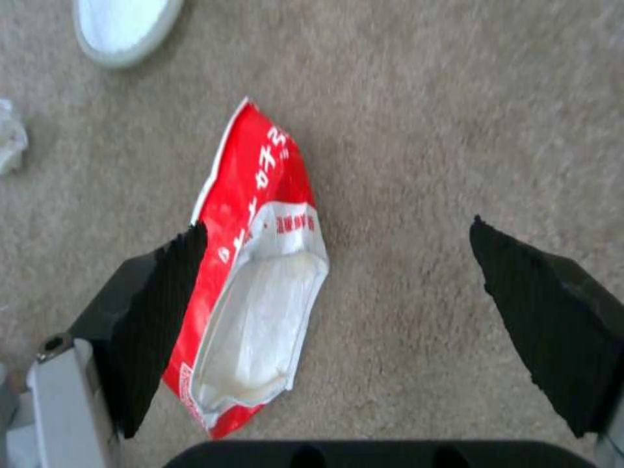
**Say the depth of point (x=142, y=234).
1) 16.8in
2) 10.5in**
2)

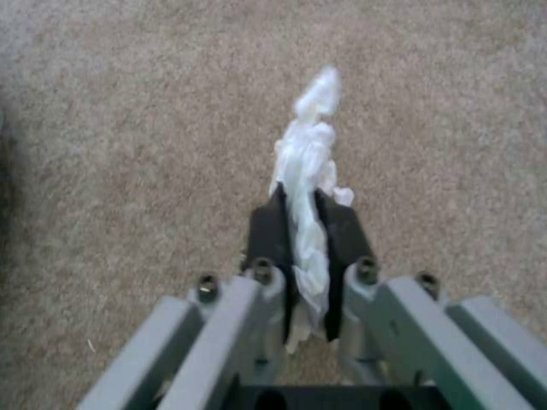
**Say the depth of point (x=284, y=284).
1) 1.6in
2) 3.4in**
2)

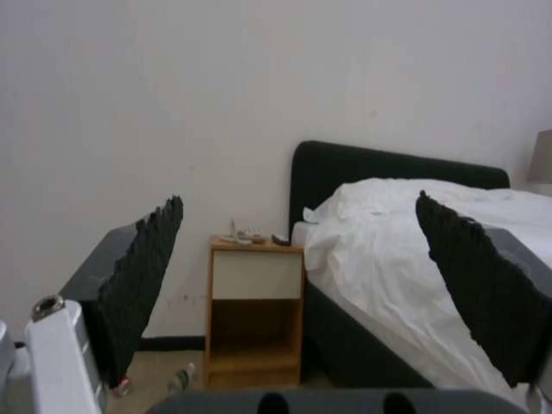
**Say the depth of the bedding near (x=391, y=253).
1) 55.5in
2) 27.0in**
2)

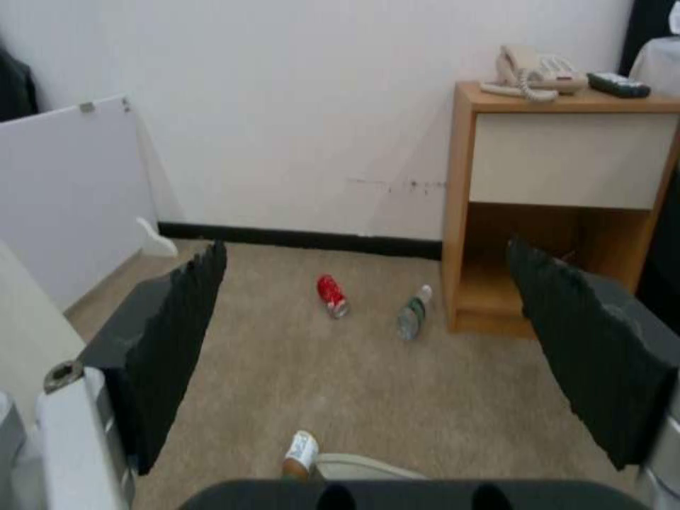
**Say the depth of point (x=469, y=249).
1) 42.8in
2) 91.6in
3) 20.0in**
1)

